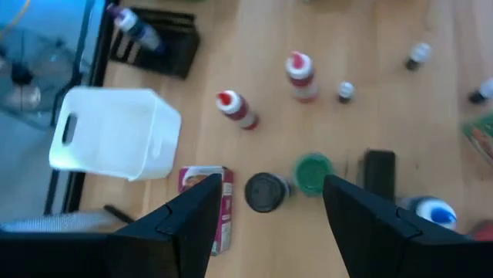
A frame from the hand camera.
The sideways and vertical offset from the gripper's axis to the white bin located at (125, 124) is 9.7 in left and 3.0 in down.
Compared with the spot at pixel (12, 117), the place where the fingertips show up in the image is lower.
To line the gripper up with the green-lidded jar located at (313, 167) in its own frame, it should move 2.3 in right and 2.3 in down.
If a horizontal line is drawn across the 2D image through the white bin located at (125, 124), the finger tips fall below it.
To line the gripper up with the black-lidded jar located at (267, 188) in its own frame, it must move 3.4 in down.
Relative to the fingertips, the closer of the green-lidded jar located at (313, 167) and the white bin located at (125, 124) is the green-lidded jar.
